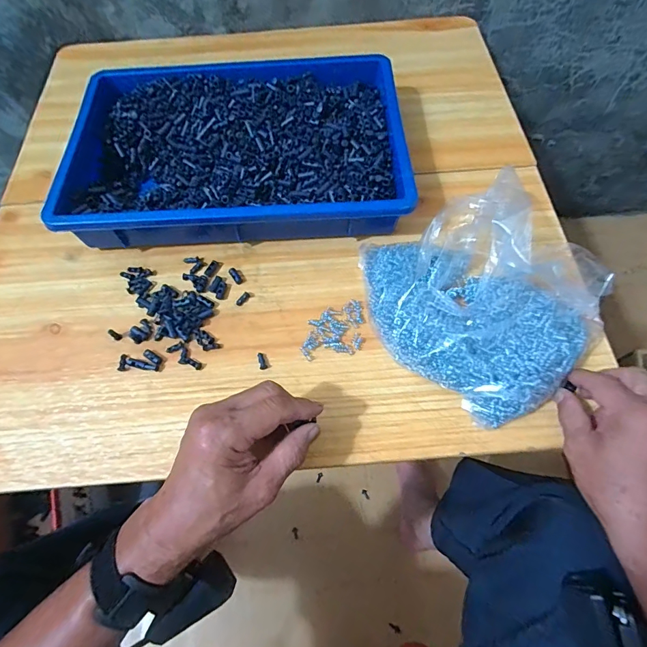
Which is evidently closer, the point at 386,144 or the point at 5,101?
the point at 386,144

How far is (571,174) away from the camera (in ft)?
3.157

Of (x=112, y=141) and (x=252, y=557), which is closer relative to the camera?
(x=112, y=141)

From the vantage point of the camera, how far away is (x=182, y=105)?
47.1 cm

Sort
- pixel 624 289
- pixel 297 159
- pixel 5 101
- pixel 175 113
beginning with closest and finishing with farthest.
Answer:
pixel 297 159, pixel 175 113, pixel 5 101, pixel 624 289

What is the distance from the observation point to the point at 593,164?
0.942 m

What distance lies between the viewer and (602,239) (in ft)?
3.874

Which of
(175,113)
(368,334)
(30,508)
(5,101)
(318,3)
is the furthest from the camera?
(30,508)

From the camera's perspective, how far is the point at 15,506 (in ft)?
2.645

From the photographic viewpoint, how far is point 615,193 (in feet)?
3.424

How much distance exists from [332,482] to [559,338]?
62.0 cm

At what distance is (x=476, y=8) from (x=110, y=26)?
1.851 ft

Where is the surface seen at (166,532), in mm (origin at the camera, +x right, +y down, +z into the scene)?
(-105, 140, 264)

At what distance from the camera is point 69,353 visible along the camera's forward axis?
1.300 feet

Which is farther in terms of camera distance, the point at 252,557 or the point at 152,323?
the point at 252,557

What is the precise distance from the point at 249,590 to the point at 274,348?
24.07 inches

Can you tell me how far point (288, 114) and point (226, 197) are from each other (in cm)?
13.0

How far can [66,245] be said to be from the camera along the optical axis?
1.477ft

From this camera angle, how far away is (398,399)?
0.364 m

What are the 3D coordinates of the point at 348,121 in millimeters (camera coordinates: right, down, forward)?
(28, -230, 447)

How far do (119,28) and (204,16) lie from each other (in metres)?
0.133

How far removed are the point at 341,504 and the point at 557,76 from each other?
92.7 cm

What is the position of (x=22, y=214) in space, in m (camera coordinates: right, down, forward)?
(-0.356, -0.129, 0.466)
